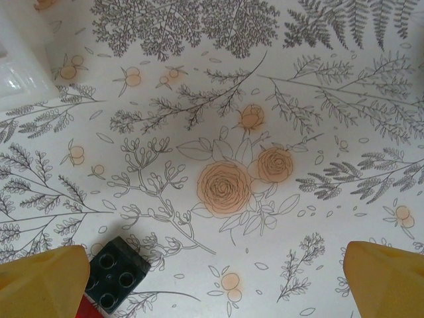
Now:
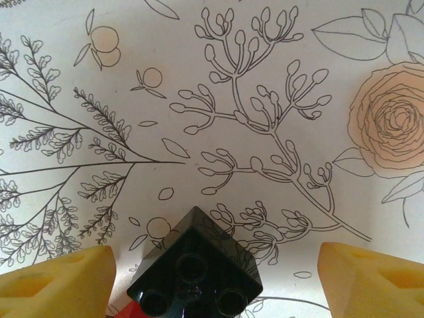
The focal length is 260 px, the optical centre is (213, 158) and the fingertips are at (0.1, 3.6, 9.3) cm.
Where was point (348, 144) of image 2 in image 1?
[198, 200]
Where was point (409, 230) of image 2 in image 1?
[235, 247]
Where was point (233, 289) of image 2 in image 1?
[127, 272]
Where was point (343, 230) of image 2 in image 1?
[199, 248]
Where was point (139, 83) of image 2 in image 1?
[92, 172]
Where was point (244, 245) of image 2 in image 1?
[145, 258]
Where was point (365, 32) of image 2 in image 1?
[201, 148]
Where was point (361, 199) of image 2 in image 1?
[207, 230]
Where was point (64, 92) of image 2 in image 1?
[53, 177]
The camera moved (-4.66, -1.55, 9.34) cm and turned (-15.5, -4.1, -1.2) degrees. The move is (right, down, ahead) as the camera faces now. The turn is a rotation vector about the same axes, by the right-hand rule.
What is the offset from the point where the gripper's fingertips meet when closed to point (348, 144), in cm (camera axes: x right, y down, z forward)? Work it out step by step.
Match in image 1: (198, 200)
Lens distortion: small
Corrected for the turn = (198, 200) rotated by (15.5, 4.1, 1.2) degrees = (217, 129)
Disparity in x = 217 − 348 = -131 px
Pixels from centre = 217 − 213 = 4 px
Depth = (focal length × move right − pixels from centre × move ahead) / disparity = (260 × (-4.66) − 4 × 9.34) / (-131) = (-1211.6 − 37.36) / (-131) = -1248.96 / (-131) = 9.5 cm
Right of the camera = (x − centre x) × depth / focal length = (348 − 213) × 9.5 / 260 = 4.9 cm
Down from the camera = (y − centre y) × depth / focal length = (144 − 158) × 9.5 / 260 = -0.5 cm
Offset = (right, down, depth) − fingertips = (4.9, -0.5, 9.5) − (0.1, 3.6, 9.3) = (4.8, -4.1, 0.2) cm
If I closed now, would that point be between the fingertips? no
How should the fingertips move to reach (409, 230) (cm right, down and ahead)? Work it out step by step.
Match in image 1: (235, 247)
Lens distortion: small
Corrected for the turn = (235, 247) rotated by (15.5, 4.1, 1.2) degrees = (251, 174)
Disparity in x = 251 − 409 = -158 px
Pixels from centre = 251 − 213 = 38 px
Depth = (focal length × move right − pixels from centre × move ahead) / disparity = (260 × (-4.66) − 38 × 9.34) / (-158) = (-1211.6 − 354.92) / (-158) = -1566.52 / (-158) = 9.9 cm
Right of the camera = (x − centre x) × depth / focal length = (409 − 213) × 9.9 / 260 = 7.5 cm
Down from the camera = (y − centre y) × depth / focal length = (230 − 158) × 9.9 / 260 = 2.7 cm
Offset = (right, down, depth) − fingertips = (7.5, 2.7, 9.9) − (0.1, 3.6, 9.3) = (7.4, -0.9, 0.6) cm
If I closed now, would that point be between the fingertips? no
